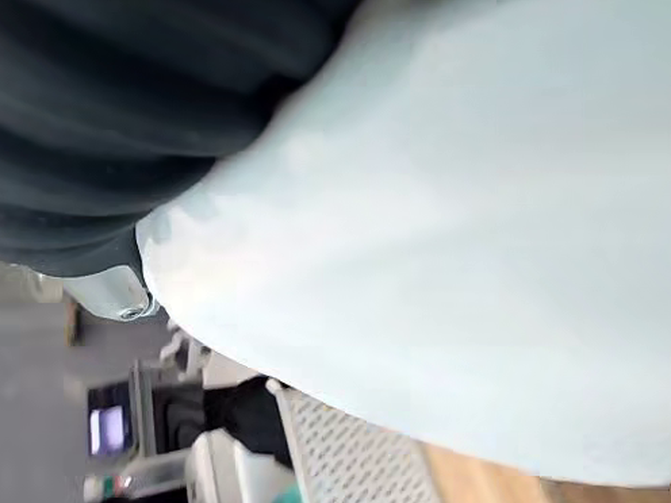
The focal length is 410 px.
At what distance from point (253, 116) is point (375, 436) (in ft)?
1.465

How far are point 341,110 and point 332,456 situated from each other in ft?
1.329

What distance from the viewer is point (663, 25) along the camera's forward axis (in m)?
0.066

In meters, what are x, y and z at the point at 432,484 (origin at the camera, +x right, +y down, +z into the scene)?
(0.101, 0.246, 0.434)

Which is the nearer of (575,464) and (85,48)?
(85,48)

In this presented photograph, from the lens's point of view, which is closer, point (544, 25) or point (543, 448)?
point (544, 25)

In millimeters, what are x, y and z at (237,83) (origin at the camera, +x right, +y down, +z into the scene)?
(-13, -23, 55)

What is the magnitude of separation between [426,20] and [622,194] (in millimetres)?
61

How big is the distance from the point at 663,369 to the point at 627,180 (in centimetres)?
4.0

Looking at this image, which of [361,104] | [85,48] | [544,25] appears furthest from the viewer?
[361,104]

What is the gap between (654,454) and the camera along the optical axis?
0.100 metres

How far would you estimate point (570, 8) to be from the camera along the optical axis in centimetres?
6.6

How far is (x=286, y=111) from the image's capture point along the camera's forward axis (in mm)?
70

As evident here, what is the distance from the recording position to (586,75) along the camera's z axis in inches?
2.89

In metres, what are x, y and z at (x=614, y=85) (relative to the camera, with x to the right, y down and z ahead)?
(0.048, -0.028, 0.073)

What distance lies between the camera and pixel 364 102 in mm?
89

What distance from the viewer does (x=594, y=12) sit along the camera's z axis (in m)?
0.066

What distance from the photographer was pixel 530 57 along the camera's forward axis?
7.2 cm

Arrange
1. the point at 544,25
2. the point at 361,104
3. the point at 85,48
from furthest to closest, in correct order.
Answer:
the point at 361,104
the point at 544,25
the point at 85,48

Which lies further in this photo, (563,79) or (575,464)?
(575,464)

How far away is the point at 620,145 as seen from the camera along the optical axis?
3.28 inches

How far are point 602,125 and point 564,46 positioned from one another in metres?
0.018
